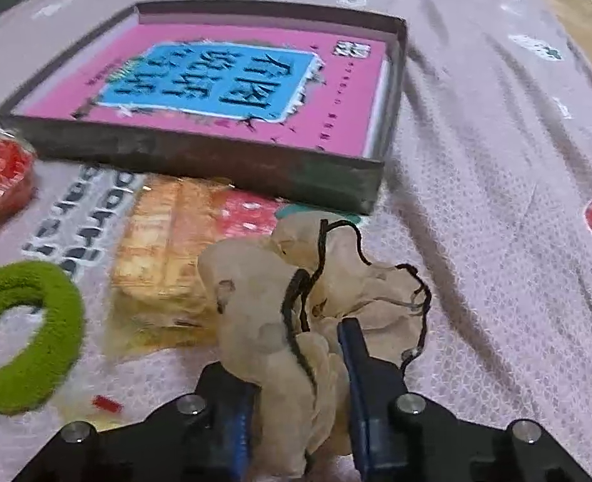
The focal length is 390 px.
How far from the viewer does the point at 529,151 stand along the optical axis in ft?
0.780

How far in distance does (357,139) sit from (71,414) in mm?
217

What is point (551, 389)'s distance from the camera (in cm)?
13.0

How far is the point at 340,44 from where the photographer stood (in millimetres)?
327

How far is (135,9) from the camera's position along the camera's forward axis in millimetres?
362

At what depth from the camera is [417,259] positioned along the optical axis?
18.2 cm

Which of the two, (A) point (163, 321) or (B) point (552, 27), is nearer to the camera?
(A) point (163, 321)

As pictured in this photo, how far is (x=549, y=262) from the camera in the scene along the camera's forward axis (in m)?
0.175

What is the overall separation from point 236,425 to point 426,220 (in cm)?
15.1

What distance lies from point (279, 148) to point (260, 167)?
1.7 cm

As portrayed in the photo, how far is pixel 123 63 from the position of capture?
1.039 ft

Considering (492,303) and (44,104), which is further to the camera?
(44,104)

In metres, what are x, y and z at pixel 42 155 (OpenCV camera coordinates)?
(-0.193, -0.064, 0.241)

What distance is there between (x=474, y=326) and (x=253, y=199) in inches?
5.18

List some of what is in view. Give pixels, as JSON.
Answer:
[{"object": "beige scrunchie", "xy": [306, 314]}]

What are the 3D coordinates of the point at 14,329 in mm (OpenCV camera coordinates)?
(-134, 43, 144)

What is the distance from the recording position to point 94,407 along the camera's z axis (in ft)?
0.406

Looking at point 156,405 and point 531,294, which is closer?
point 156,405
